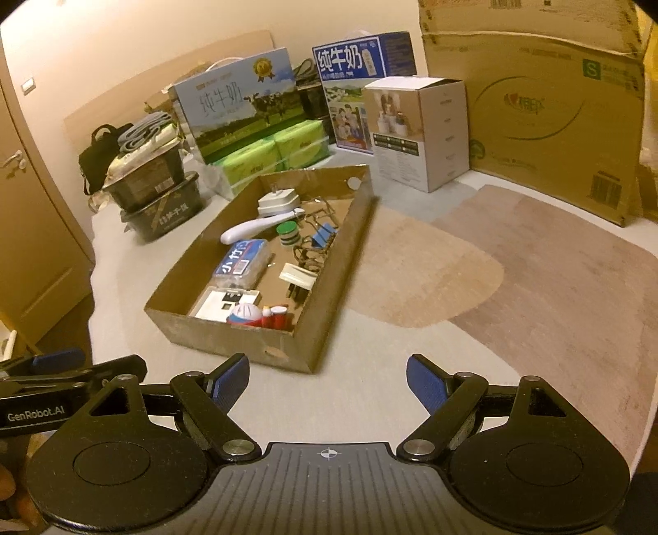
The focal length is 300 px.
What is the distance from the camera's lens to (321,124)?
633 mm

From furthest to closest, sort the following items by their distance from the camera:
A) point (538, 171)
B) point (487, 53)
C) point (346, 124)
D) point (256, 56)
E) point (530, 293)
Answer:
point (346, 124) > point (256, 56) > point (538, 171) > point (487, 53) > point (530, 293)

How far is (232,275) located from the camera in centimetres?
37.6

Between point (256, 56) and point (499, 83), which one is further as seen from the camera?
point (256, 56)

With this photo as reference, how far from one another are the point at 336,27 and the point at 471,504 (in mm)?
1673

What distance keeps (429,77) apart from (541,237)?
0.30 meters

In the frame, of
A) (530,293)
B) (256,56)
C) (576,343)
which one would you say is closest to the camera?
(576,343)

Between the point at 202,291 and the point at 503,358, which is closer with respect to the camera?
the point at 503,358

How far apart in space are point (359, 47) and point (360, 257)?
1.395 feet

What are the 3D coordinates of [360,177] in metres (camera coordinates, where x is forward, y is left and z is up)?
(0.476, -0.052, 0.172)

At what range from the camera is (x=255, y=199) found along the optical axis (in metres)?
0.52

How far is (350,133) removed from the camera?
0.66 metres

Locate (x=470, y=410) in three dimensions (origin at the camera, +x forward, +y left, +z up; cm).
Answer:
(6.9, -3.7, -3.3)

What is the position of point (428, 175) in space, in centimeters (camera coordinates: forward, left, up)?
(45.6, -16.2, 17.4)

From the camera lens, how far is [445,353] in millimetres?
269

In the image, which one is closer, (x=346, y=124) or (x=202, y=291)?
(x=202, y=291)

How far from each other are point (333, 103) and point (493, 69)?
15.34 inches

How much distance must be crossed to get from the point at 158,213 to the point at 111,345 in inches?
12.17

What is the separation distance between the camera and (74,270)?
132.2 cm

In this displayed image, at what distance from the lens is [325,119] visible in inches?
27.39

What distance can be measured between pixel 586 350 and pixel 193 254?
1.597ft

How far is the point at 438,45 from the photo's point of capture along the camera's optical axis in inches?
15.24

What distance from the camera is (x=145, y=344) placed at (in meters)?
0.37
